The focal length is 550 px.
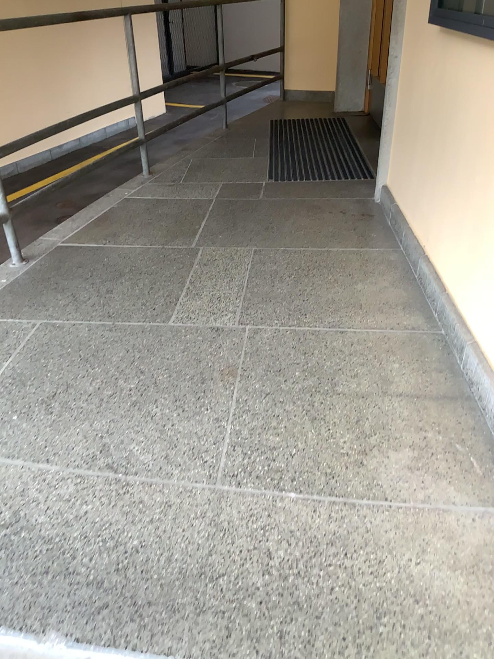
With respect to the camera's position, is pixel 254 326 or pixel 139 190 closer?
pixel 254 326

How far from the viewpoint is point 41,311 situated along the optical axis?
6.79 ft

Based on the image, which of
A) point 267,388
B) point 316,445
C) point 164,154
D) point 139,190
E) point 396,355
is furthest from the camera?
point 164,154

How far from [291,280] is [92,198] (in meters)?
1.46

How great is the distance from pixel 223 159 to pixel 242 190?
0.69 meters

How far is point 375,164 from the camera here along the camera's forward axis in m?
3.54

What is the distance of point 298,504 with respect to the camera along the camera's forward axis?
4.14ft

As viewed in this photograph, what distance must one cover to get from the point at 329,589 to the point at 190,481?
41 cm

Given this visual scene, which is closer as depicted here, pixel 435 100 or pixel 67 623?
pixel 67 623

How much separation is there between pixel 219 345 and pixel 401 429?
0.66 m

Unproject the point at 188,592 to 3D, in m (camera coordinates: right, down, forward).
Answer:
(-0.12, 0.54, 1.09)

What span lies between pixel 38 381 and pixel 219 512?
78 centimetres

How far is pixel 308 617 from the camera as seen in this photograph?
1.04 metres

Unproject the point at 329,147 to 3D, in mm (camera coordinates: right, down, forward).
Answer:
(615, -1295, 4039)

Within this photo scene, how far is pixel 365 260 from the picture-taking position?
93.7 inches

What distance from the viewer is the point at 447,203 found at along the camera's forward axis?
1.90m

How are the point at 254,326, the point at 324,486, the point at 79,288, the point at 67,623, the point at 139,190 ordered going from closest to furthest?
1. the point at 67,623
2. the point at 324,486
3. the point at 254,326
4. the point at 79,288
5. the point at 139,190

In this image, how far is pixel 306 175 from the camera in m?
3.45

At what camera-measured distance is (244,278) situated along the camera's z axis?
2256 millimetres

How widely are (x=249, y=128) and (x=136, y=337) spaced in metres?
3.20

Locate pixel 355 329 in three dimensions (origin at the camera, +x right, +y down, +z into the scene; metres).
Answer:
(0.38, 0.02, 1.89)

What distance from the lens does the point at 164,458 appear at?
1.40m

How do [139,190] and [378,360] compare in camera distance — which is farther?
[139,190]
